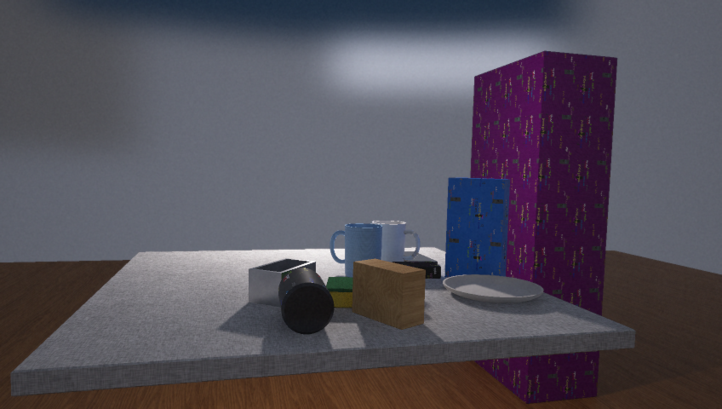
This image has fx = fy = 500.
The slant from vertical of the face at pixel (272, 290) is 0 degrees.
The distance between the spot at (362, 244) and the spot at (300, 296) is 37.8 cm.
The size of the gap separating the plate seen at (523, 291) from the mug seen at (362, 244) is 15.4 cm.
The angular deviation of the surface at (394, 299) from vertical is 0 degrees.
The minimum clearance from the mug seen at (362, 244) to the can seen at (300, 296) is 25.9 cm.
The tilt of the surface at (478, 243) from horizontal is 90 degrees.
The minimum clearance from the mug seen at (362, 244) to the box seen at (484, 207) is 14.0 cm.
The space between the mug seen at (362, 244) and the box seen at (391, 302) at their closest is 21.7 cm.
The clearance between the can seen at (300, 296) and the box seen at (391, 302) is 4.5 cm.
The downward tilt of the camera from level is 4 degrees.
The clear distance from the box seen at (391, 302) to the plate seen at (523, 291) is 15.3 cm.
